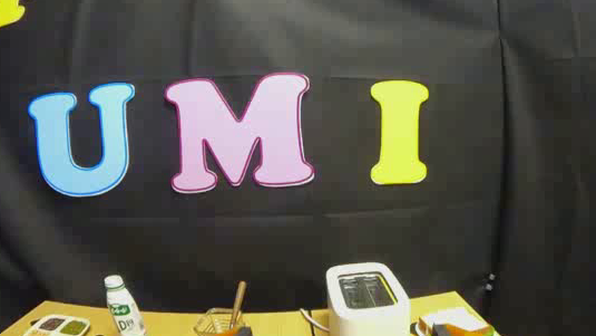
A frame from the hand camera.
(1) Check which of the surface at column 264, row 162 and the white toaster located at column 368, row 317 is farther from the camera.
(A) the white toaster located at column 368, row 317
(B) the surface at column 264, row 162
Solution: B
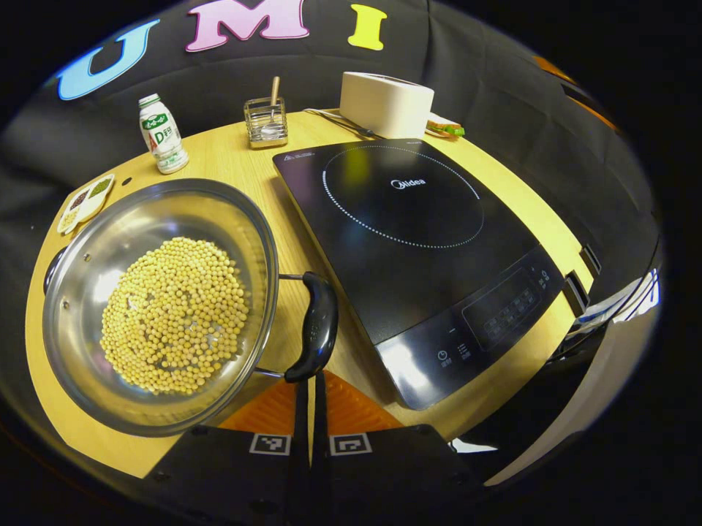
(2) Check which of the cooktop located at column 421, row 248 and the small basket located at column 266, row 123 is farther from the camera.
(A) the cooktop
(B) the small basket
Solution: B
